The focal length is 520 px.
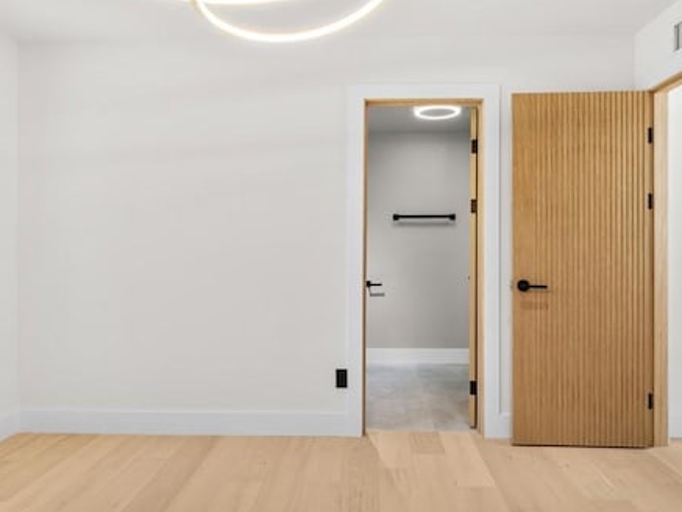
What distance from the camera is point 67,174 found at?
3.40 meters

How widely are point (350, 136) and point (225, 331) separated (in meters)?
1.46

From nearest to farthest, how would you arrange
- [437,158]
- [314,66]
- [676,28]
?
[676,28] → [314,66] → [437,158]

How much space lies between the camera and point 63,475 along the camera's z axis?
9.10ft

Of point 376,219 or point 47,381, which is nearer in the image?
point 47,381

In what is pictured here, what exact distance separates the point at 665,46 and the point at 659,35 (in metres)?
0.10

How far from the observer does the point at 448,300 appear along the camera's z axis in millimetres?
5424

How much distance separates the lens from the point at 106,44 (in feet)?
11.0

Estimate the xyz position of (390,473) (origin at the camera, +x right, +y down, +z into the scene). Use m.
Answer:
(0.26, 1.13, 2.75)

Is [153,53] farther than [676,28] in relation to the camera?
Yes

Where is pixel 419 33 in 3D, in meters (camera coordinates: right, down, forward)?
(0.48, -1.37, 3.18)

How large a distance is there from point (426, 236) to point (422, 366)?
132cm

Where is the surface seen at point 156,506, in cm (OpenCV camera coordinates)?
(-83, 113, 243)

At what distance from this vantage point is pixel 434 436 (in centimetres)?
330

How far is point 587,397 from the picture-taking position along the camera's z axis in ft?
9.99

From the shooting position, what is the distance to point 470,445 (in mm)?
3134

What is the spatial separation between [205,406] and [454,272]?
299 cm

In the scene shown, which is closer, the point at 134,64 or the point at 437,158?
the point at 134,64

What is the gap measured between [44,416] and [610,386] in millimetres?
3489

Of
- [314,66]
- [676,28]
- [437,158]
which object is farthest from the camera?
[437,158]

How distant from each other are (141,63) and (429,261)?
3286 mm

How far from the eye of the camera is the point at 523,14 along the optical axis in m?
2.90

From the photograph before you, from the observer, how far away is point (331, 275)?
3320 mm
